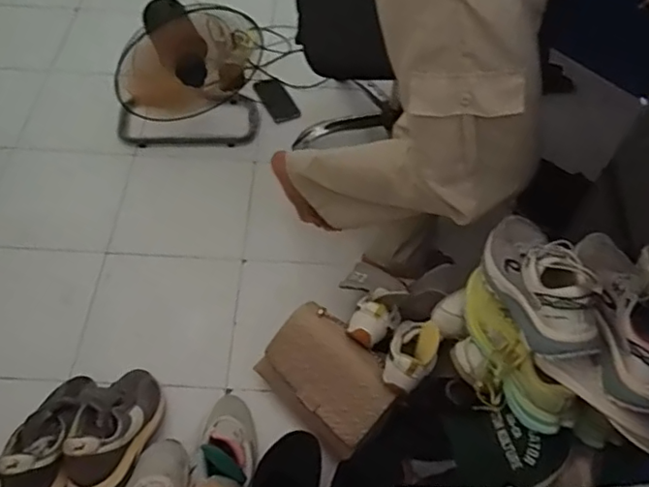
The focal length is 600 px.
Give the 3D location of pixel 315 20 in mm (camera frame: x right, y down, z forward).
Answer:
(-20, -477, 1273)

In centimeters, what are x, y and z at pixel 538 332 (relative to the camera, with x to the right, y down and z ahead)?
(28.1, 11.7, 79.2)

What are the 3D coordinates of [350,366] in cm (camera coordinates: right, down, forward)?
(4.4, 20.9, 102.0)

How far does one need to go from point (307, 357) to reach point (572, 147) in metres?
1.137

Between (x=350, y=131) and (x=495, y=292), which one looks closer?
(x=495, y=292)

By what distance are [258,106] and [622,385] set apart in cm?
111.1

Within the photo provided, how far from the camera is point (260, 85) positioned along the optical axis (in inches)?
65.61

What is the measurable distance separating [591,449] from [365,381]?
1.150 feet

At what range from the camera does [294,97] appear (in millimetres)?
1640

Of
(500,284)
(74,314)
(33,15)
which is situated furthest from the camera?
(33,15)

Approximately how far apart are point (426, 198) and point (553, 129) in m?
0.939

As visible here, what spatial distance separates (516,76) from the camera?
0.766 m

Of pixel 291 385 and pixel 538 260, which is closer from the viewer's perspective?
pixel 538 260

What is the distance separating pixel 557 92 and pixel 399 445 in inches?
46.81

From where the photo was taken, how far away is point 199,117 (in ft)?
5.052

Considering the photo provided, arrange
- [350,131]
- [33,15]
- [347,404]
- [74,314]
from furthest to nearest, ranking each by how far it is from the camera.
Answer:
1. [33,15]
2. [350,131]
3. [74,314]
4. [347,404]

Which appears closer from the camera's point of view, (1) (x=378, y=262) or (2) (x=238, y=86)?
(1) (x=378, y=262)

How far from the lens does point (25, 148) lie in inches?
58.07

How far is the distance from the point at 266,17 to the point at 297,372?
4.361 feet

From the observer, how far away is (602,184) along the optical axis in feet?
3.394

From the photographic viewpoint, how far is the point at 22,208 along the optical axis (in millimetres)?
1344

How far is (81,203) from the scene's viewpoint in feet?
4.553

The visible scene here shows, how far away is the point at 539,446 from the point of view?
2.841 feet
